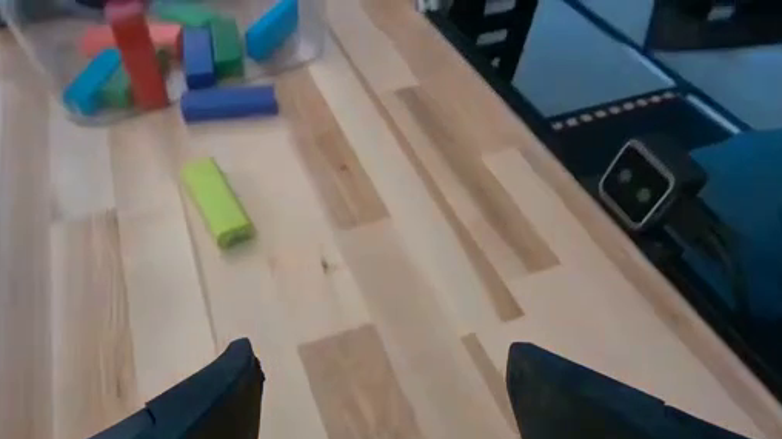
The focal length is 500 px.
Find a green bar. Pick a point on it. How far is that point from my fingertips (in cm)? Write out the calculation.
Where the fingertips would meet: pixel (385, 369), depth ≈ 11.0 cm
Green bar: pixel (219, 201), depth ≈ 33.0 cm
Forward = object depth − fingertip depth = 33.0 − 11.0 = 22.0 cm
Right of the fingertips ≈ -8.9 cm
Down from the fingertips ≈ -7.3 cm
Straight-line distance = √(forward² + right² + down²) = √(22.0² + (-8.9)² + (-7.3)²) = 24.8 cm
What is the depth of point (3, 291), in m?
0.303
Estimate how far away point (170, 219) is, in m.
0.340
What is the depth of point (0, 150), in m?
0.382
